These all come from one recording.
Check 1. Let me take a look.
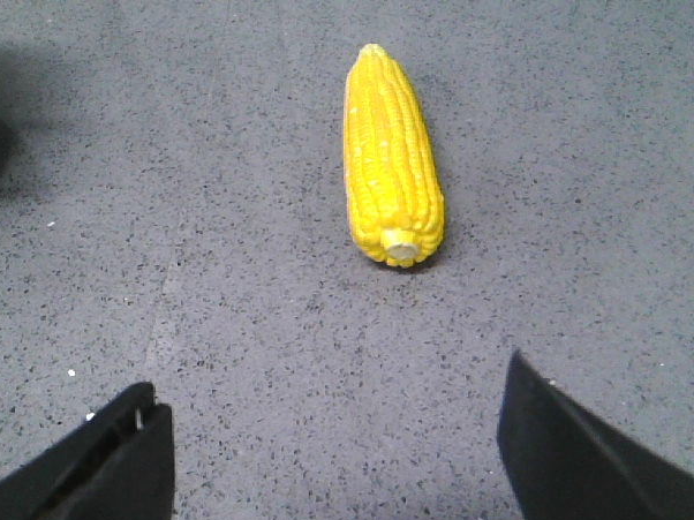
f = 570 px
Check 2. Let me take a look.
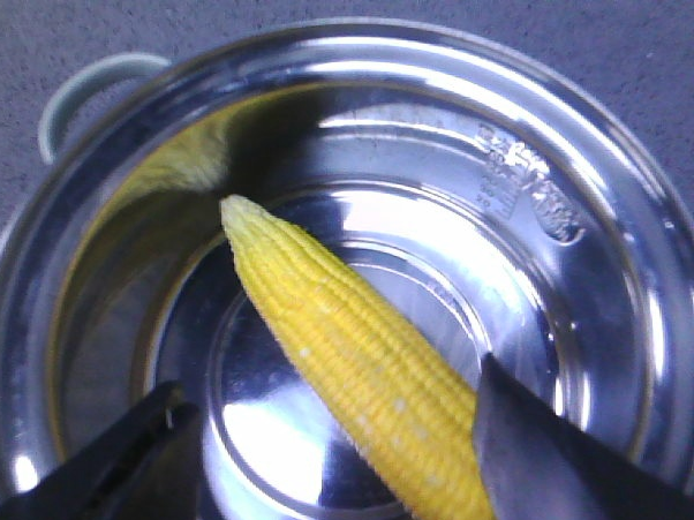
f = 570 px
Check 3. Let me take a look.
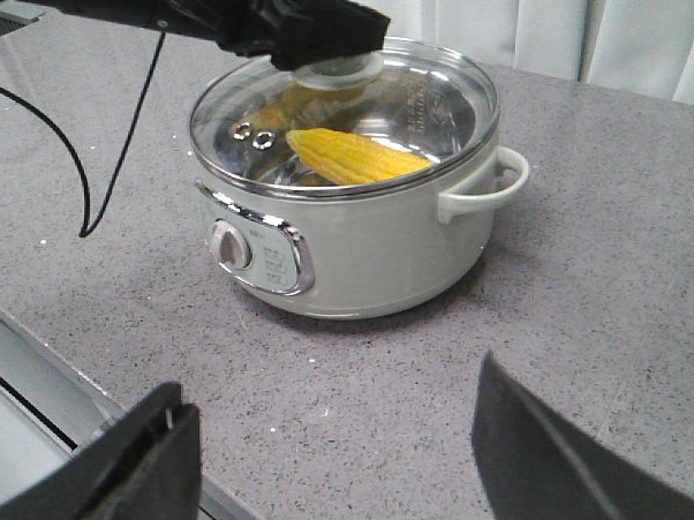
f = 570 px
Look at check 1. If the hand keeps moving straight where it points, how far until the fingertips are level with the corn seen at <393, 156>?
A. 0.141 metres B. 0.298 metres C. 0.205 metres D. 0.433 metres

C. 0.205 metres

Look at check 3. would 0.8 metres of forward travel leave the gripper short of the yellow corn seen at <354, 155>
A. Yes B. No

B. No

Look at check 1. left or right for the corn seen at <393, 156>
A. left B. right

B. right

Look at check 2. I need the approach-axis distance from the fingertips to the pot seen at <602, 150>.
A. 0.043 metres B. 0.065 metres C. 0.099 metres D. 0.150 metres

C. 0.099 metres

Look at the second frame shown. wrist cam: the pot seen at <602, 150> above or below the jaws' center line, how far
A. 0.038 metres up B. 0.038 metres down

A. 0.038 metres up

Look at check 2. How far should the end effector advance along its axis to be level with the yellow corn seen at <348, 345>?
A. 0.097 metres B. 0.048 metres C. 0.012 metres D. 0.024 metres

A. 0.097 metres

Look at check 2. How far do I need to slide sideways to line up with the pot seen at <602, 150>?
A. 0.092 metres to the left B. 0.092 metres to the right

B. 0.092 metres to the right

